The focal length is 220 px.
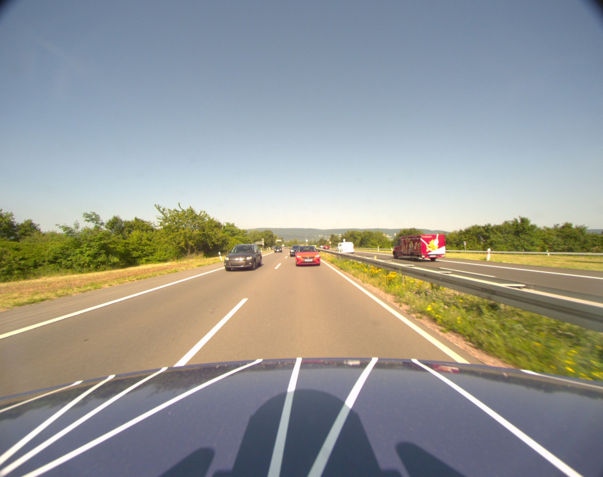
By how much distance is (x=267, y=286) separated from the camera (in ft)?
29.4

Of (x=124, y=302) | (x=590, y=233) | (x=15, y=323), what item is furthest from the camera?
(x=590, y=233)

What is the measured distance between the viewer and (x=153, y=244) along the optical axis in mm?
35011

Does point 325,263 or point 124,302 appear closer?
point 124,302

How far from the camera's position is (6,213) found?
113 feet

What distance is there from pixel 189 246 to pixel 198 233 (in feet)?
12.4

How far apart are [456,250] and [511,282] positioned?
7283 mm

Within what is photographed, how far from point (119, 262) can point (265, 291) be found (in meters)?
29.1

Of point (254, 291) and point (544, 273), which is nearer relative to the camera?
point (254, 291)

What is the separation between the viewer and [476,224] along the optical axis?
58.0 metres

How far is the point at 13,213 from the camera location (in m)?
34.9

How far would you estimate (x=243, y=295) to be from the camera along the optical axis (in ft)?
24.7

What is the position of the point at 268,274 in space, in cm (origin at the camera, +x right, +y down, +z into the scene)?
(-186, 201, 1240)

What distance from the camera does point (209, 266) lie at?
19.0 meters

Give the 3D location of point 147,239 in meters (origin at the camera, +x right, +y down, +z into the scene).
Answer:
(-24.29, 0.15, 35.02)

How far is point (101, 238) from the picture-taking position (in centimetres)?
2512

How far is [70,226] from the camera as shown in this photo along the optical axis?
24.2 meters

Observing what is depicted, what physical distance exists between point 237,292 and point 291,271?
18.6ft

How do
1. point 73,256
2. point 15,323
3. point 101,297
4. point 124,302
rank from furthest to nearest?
point 73,256, point 101,297, point 124,302, point 15,323

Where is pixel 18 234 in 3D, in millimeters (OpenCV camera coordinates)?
(-45685, -642, 35701)

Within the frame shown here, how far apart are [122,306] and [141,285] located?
4.36 meters

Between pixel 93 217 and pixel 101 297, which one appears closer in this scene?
pixel 101 297

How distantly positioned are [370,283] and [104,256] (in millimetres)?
29520
